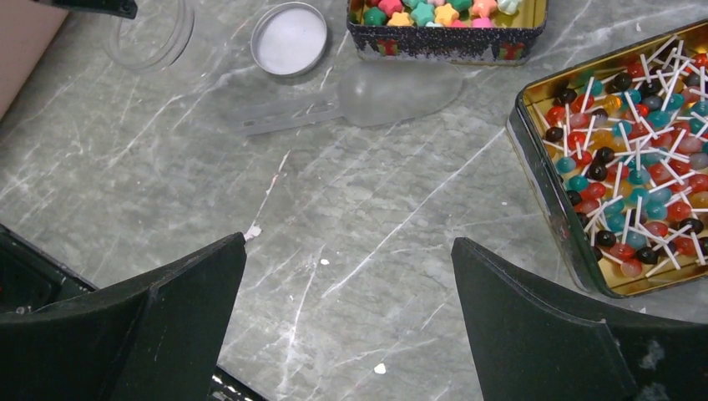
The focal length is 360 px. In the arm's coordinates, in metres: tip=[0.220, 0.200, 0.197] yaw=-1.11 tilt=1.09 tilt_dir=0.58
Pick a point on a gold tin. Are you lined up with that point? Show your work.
Gold tin: pixel (598, 277)
Where the gripper would land if lowered straight down: (401, 261)
Offset right in the image ≈ 0.143 m
Offset up in the image ≈ -0.015 m
Image right, in the arm's axes = (cos(yaw), sin(yaw)) = (cos(-1.11), sin(-1.11)) = (0.445, -0.896)
Image up, in the arm's axes = (-sin(yaw), cos(yaw)) = (0.896, 0.445)
Move = offset right × image right + offset up × image up = 0.143 × (0.445, -0.896) + (-0.015) × (0.896, 0.445) = (0.050, -0.135) m
Target = tip + move = (0.220, 0.200) + (0.050, -0.135) = (0.270, 0.065) m
Length of the move = √(0.050² + (-0.135)²) = 0.144 m
Lined up (within 0.02 m)? 0.144 ≥ 0.02, so no
